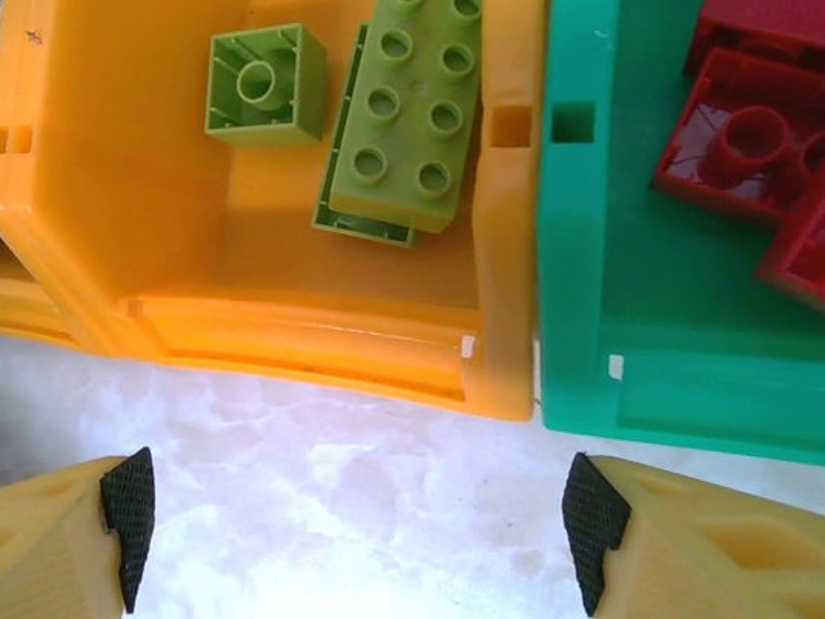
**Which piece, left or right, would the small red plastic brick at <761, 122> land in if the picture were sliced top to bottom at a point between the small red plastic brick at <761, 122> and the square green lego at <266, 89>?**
right

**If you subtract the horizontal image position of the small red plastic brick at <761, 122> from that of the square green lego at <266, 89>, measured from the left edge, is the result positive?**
no

